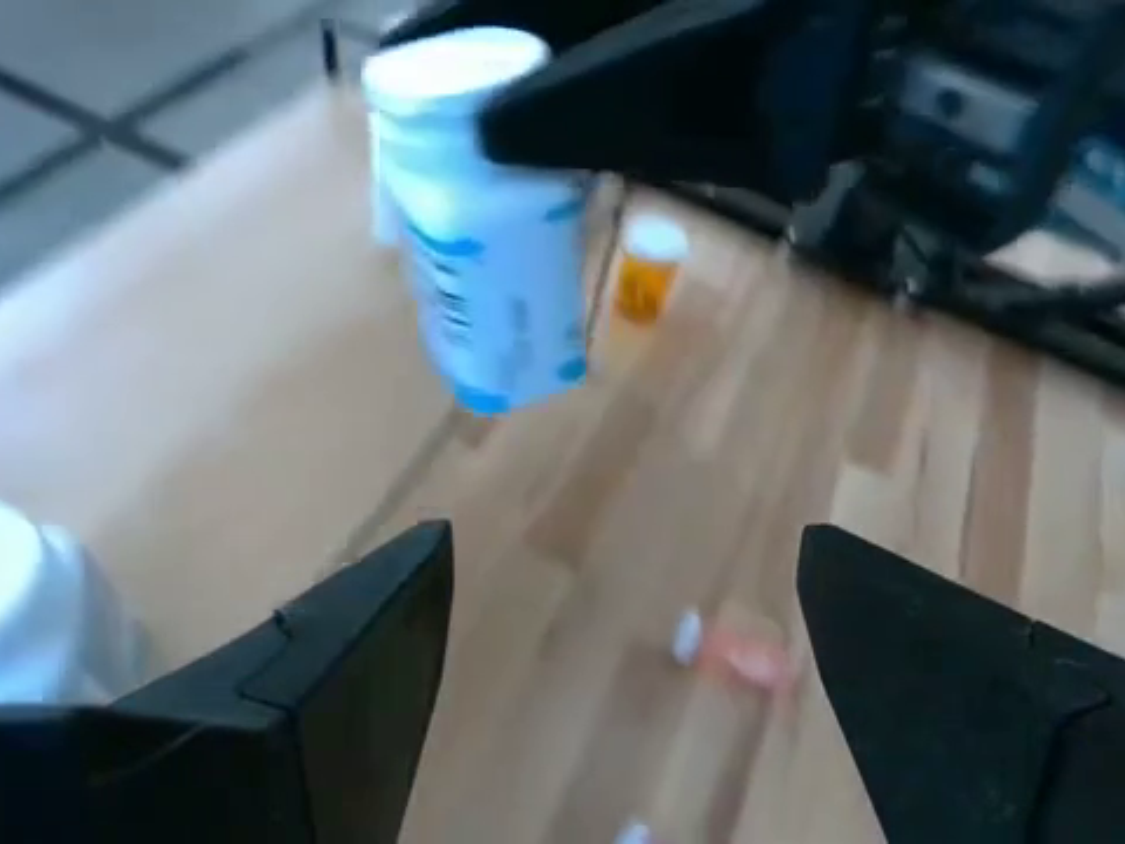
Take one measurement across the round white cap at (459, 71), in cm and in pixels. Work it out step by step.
Real size ≈ 3.7 cm
Endpoints: (367, 95), (548, 49)
Size in pixels = √((548 - 367)² + (95 - 49)²) = 187 px
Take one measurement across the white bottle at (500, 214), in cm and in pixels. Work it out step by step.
Real size ≈ 3.9 cm
Endpoints: (407, 241), (585, 191)
Size in pixels = √((585 - 407)² + (241 - 191)²) = 185 px
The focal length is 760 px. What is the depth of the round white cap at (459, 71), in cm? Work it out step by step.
Depth = focal length × real size / size in pixels = 760 × 3.7 / 187 = 15.0 cm
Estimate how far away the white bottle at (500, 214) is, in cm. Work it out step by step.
Depth = focal length × real size / size in pixels = 760 × 3.9 / 185 = 16.0 cm
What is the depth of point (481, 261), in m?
0.162
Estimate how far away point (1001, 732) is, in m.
0.065
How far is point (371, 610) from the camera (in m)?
0.075
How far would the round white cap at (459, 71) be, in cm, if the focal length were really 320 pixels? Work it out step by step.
Depth = focal length × real size / size in pixels = 320 × 3.7 / 187 = 6.3 cm
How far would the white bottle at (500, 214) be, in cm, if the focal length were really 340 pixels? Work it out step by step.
Depth = focal length × real size / size in pixels = 340 × 3.9 / 185 = 7.2 cm
